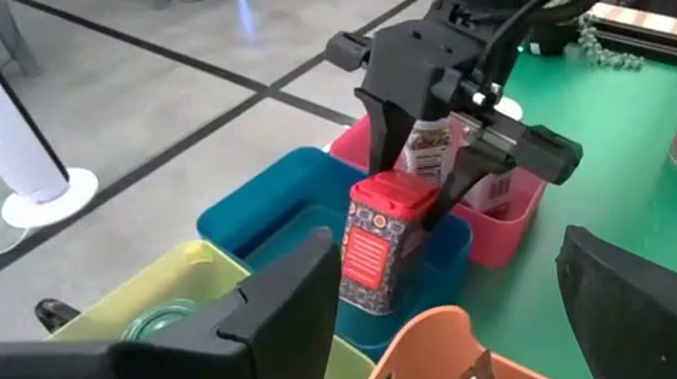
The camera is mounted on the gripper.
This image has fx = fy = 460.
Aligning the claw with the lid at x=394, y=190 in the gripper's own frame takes 1.8 centimetres to the left and 6.3 centimetres down.
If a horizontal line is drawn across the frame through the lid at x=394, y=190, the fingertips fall below it.
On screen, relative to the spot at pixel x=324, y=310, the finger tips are higher.
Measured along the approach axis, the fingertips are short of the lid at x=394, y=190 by 19.0 centimetres.
